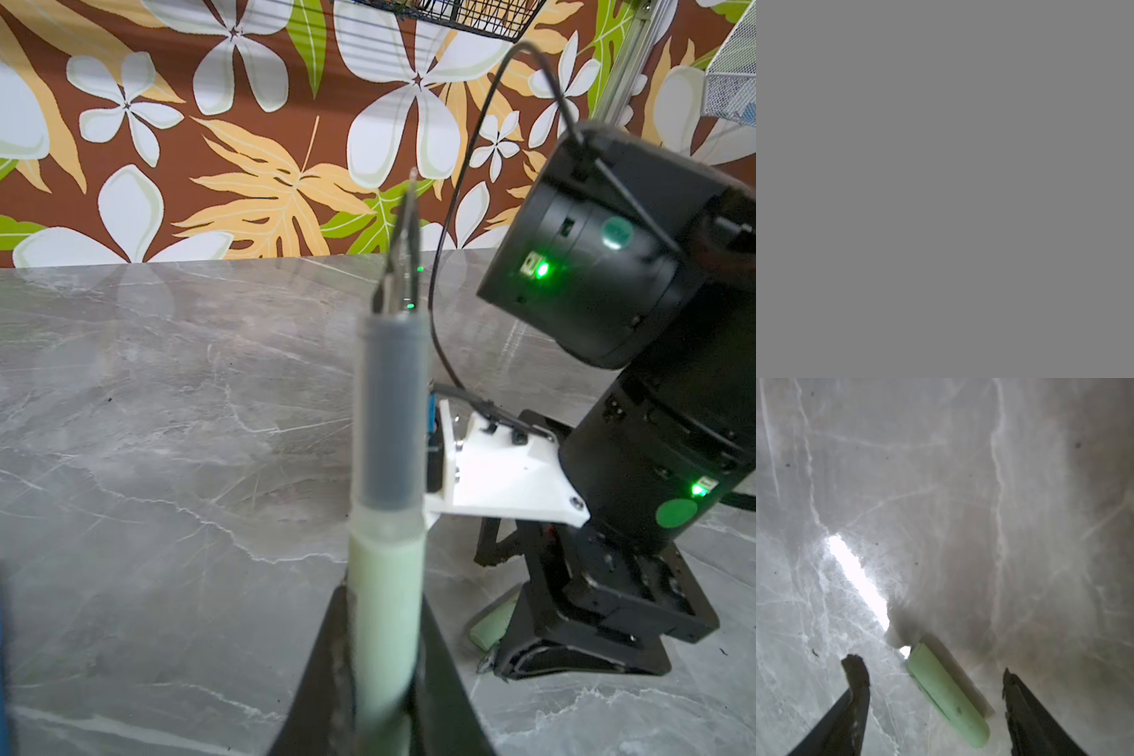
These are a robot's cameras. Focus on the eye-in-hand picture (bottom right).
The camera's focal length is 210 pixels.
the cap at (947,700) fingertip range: 1.5 cm
